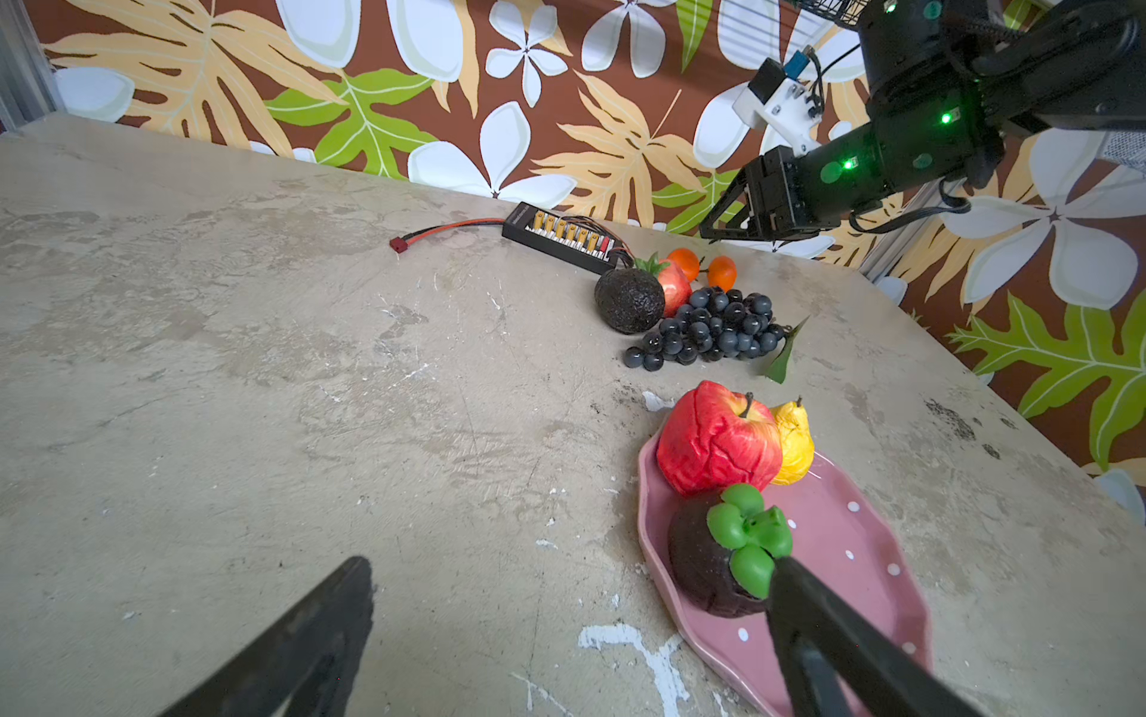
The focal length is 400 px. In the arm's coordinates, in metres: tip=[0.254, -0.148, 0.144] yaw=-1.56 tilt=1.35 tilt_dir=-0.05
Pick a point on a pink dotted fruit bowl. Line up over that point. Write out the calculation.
Pink dotted fruit bowl: at (845, 546)
Spot straight below the gripper: (484, 715)
Gap right in the picture ≈ 0.239 m
Gap up in the picture ≈ 0.096 m
Picture right, in the arm's axes = (cos(yaw), sin(yaw)) = (cos(-1.56), sin(-1.56)) = (0.011, -1.000)
Picture up, in the arm's axes = (-sin(yaw), cos(yaw)) = (1.000, 0.011)
Move = gap right × picture right + gap up × picture up = 0.239 × (0.011, -1.000) + 0.096 × (1.000, 0.011) = (0.099, -0.238) m
Target = tip + move = (0.254, -0.148) + (0.099, -0.238) = (0.353, -0.386) m
Length of the move = √(0.099² + (-0.238)²) = 0.258 m
Already lined up (within 0.02 m)? 0.258 ≥ 0.02, so no
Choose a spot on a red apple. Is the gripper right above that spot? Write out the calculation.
Red apple: at (718, 446)
Spot straight below the gripper: (484, 715)
Gap right in the picture ≈ 0.109 m
Gap up in the picture ≈ 0.109 m
Picture right, in the arm's axes = (cos(yaw), sin(yaw)) = (cos(-1.56), sin(-1.56)) = (0.011, -1.000)
Picture up, in the arm's axes = (-sin(yaw), cos(yaw)) = (1.000, 0.011)
Move = gap right × picture right + gap up × picture up = 0.109 × (0.011, -1.000) + 0.109 × (1.000, 0.011) = (0.110, -0.108) m
Target = tip + move = (0.254, -0.148) + (0.110, -0.108) = (0.364, -0.256) m
Length of the move = √(0.110² + (-0.108)²) = 0.154 m
Lined up (within 0.02 m)? 0.154 ≥ 0.02, so no
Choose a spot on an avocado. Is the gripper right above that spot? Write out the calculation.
Avocado: at (630, 294)
Spot straight below the gripper: (484, 715)
Gap right in the picture ≈ 0.080 m
Gap up in the picture ≈ 0.272 m
Picture right, in the arm's axes = (cos(yaw), sin(yaw)) = (cos(-1.56), sin(-1.56)) = (0.011, -1.000)
Picture up, in the arm's axes = (-sin(yaw), cos(yaw)) = (1.000, 0.011)
Move = gap right × picture right + gap up × picture up = 0.080 × (0.011, -1.000) + 0.272 × (1.000, 0.011) = (0.273, -0.077) m
Target = tip + move = (0.254, -0.148) + (0.273, -0.077) = (0.527, -0.225) m
Length of the move = √(0.273² + (-0.077)²) = 0.284 m
Lined up (within 0.02 m)? 0.284 ≥ 0.02, so no
